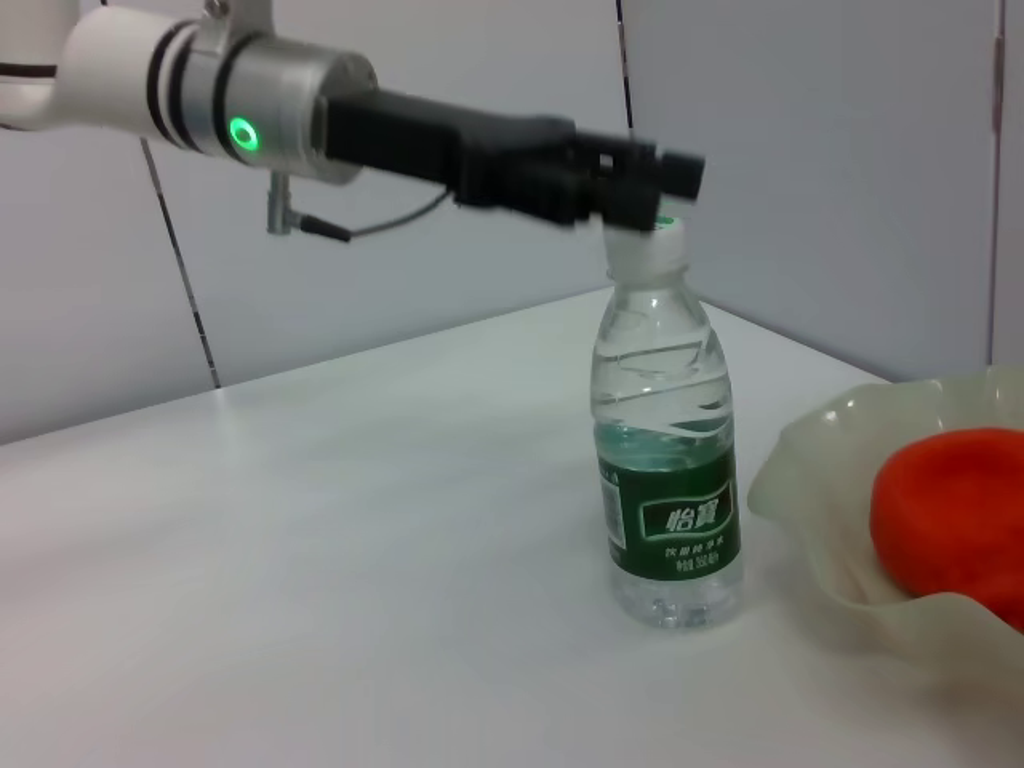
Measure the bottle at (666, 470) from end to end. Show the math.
Physical span ≈ 16.7 cm
Opposite edges: (647, 233), (680, 627)
Span in pixels = √((680 − 647)² + (627 − 233)²) = 395 px
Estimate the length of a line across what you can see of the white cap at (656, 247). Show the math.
Physical span ≈ 3.0 cm
Opposite edges: (607, 256), (684, 243)
Span in pixels = √((684 − 607)² + (256 − 243)²) = 78 px
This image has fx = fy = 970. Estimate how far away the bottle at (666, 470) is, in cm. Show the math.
Depth = focal length × physical span / span in pixels = 970 × 16.7 / 395 = 41.0 cm
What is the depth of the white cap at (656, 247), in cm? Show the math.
Depth = focal length × physical span / span in pixels = 970 × 3.0 / 78 = 37.3 cm
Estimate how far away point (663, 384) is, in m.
0.381
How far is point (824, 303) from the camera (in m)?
0.681
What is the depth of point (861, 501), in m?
0.459
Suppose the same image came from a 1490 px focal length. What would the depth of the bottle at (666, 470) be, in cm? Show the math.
Depth = focal length × physical span / span in pixels = 1490 × 16.7 / 395 = 63.0 cm
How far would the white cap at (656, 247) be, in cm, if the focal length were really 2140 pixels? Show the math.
Depth = focal length × physical span / span in pixels = 2140 × 3.0 / 78 = 82.3 cm
